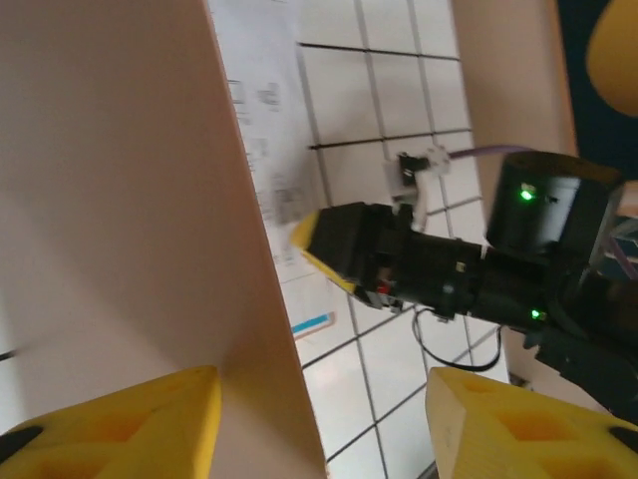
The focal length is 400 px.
Operator: From the point at [359, 76], how far is the point at [545, 143] (m)?
Robot: 0.314m
Operator: What's the 3D distance the point at [625, 247] to the point at [432, 350] (m)?
Robot: That's roughly 0.300m.
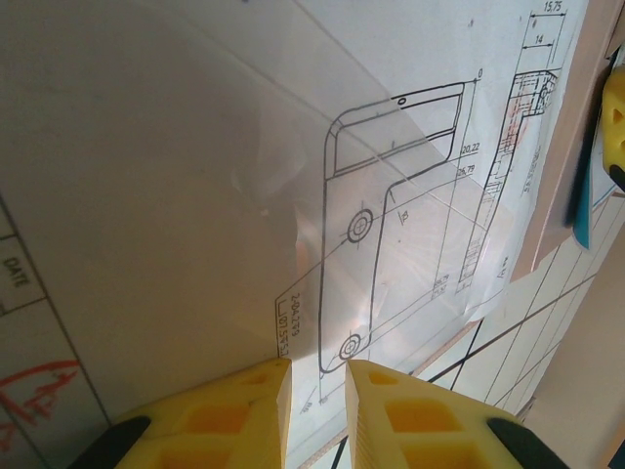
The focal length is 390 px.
Operator: From the point at [465, 318], how far is the point at [364, 442] (m)?
Robot: 0.117m
Operator: What's the 3D distance the point at [170, 408] to the point at [604, 411] (m)?
Robot: That's roughly 0.692m.
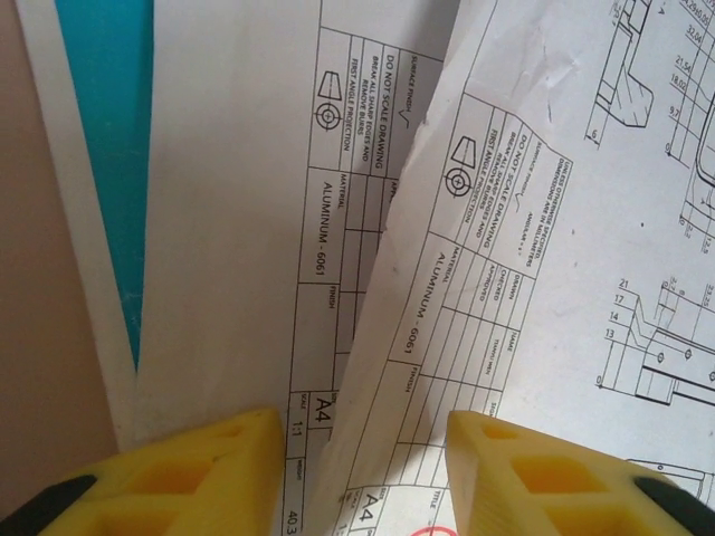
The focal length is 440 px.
Operator: From the point at [34, 273], how far is the point at [171, 439] (m)?
Robot: 0.037m
Operator: What's the 3D distance the point at [136, 212] to the point at [199, 394] (m)?
Robot: That's roughly 0.036m.
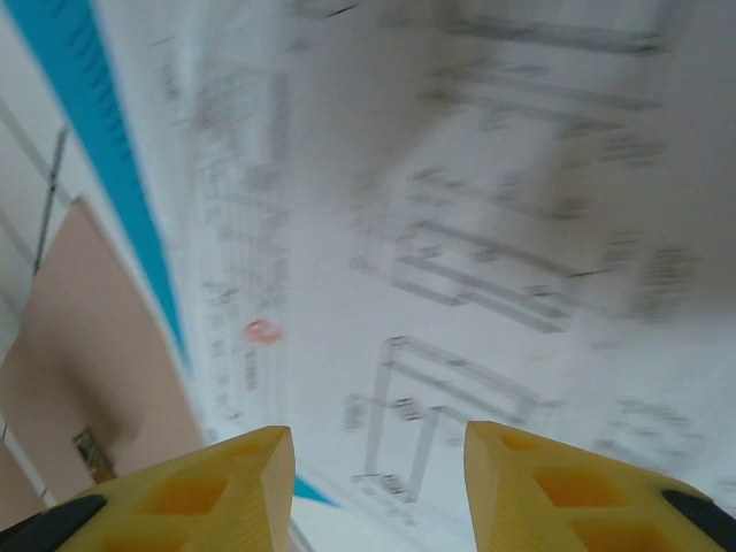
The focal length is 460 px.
Operator: From the point at [193, 481], how far is the point at [589, 239] (m)?
Robot: 0.094m
Operator: What's the 3D distance the point at [485, 370] to the point at [169, 184] (m)?
Robot: That's roughly 0.143m.
